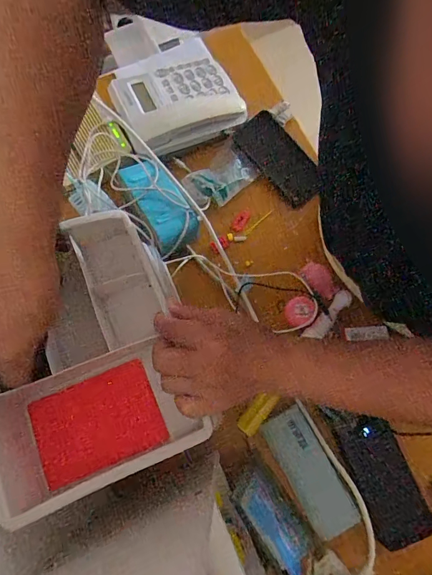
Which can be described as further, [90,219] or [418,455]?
[418,455]

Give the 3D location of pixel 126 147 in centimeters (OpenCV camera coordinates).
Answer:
(-15.0, -23.5, 63.5)

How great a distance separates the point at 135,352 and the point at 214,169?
380mm

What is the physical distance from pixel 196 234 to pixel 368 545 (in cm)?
47.3

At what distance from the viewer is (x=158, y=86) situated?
666mm

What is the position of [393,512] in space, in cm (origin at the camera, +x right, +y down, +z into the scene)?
(23.0, 29.2, 49.1)

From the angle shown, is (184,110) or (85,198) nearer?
(85,198)

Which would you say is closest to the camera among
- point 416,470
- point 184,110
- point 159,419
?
point 159,419

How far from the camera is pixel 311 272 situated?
57.5cm

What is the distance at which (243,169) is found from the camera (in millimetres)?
638

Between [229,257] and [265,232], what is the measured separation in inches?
2.96

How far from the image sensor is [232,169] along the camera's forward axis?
0.64 m

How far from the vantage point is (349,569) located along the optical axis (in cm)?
46.0

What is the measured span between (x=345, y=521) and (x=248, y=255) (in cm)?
39.1

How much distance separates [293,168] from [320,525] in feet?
1.74

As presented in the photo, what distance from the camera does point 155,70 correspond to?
682 millimetres

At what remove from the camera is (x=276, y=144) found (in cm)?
65.1

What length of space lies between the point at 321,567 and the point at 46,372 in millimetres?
412

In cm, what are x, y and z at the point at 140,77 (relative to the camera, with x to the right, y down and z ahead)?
(-13.3, -37.2, 67.1)

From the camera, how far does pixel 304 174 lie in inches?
25.06

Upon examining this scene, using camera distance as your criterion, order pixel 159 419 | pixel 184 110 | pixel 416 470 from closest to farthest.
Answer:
pixel 159 419 < pixel 416 470 < pixel 184 110

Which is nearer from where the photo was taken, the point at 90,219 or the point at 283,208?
the point at 90,219

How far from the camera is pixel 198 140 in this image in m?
0.64
